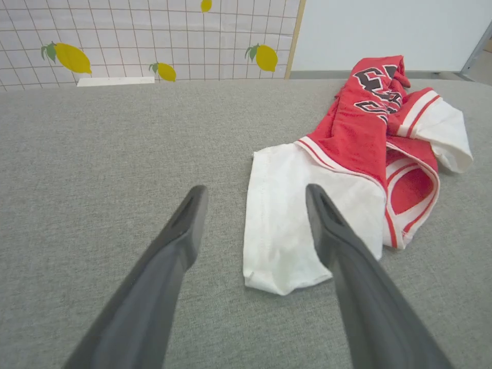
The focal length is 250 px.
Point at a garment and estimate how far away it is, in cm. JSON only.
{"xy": [362, 180], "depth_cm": 19.1}
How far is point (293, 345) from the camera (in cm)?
13.5
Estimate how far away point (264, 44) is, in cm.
76.1
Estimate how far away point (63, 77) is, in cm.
69.3
